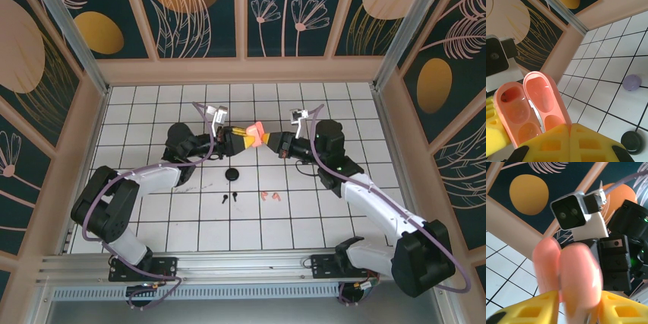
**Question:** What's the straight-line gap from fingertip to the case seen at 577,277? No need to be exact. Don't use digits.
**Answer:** Twenty-nine millimetres

